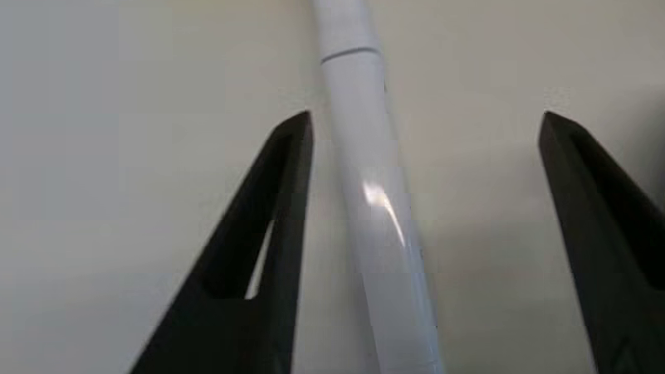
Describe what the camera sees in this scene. A long, thin, glossy cylindrical object that looks like a pen or marker lies on a plain pale surface. Two dark gripper fingers reach into view, one on each side of it. Nothing else is clearly visible on the surface.
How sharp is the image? The image is rather soft and blurry, with little fine detail.
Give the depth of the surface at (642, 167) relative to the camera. Approximately 140 mm
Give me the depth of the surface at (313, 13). Approximately 160 mm
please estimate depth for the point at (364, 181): Approximately 143 mm
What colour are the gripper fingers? Black or very dark grey
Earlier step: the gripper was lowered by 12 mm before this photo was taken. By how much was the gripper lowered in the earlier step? 12 mm
